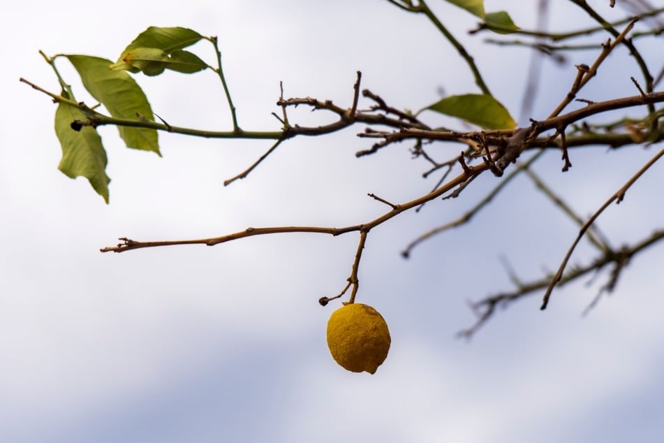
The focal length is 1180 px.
Tell me the distance from the camera to the lemon stem. Tell me briefly. Estimated at 110.4 centimetres.
Looking at this photo, what's the depth of the lemon @ column 358, row 337? Tell me briefly. 103.9 centimetres.
Does the gap between the lens and point column 373, row 354 exceed 53 centimetres? Yes
What's the distance to the leaf @ column 82, row 150 from the camera position? Answer in a sentence. It's roughly 115.4 centimetres from the lens.
What's the as-the-crow-flies distance from the lemon @ column 358, row 337 to the leaf @ column 82, row 150? Answer in a sentence. The distance is about 33.8 centimetres.
Can you tell how far point column 380, row 339 is from the camera? Tell me briefly. Maybe 105.0 centimetres.
how far away is point column 380, row 339 from the lemon stem @ column 357, row 266
Tell me briefly. About 8.5 centimetres, straight-line.
Depth estimate for point column 93, row 76, please. Tell me briefly. Maybe 118.9 centimetres.
